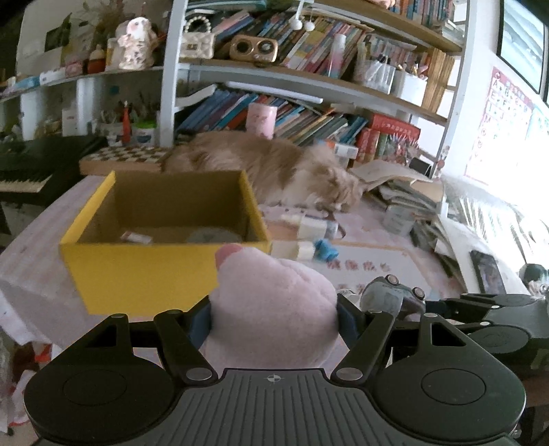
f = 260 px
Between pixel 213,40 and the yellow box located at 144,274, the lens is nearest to the yellow box located at 144,274.
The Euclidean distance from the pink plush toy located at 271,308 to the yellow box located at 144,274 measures 0.193 m.
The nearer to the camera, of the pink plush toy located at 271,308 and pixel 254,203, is the pink plush toy located at 271,308.
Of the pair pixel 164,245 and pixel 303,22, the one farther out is pixel 303,22.
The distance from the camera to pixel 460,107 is 0.638 m.
